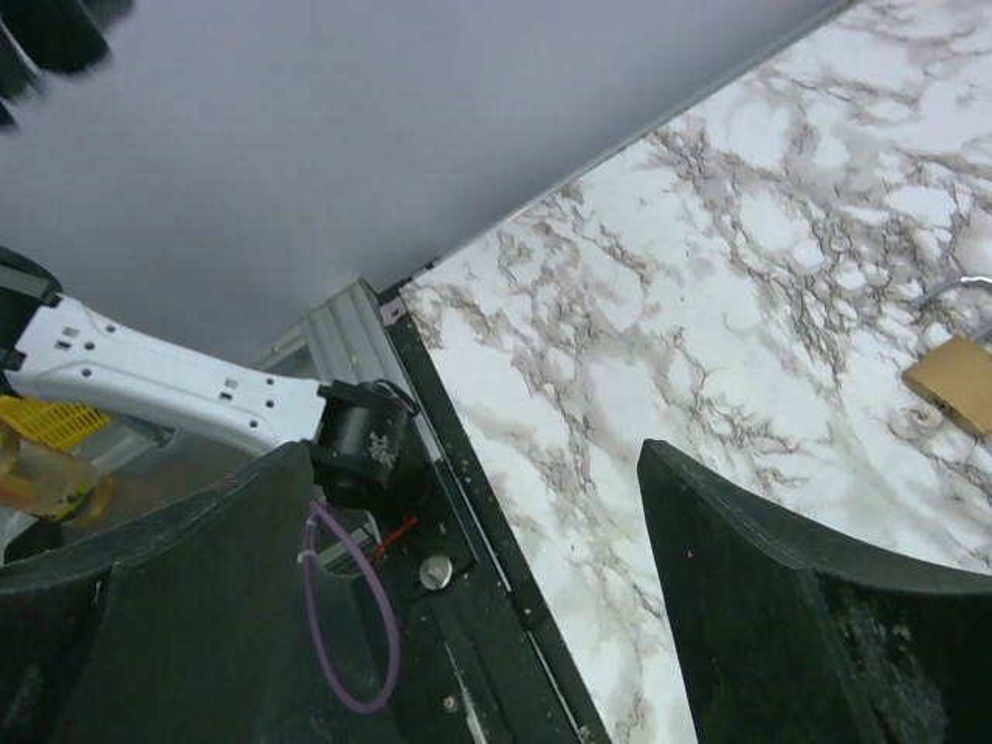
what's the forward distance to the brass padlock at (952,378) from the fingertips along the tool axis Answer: Around 194 millimeters
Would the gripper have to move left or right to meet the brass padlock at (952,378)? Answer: Right
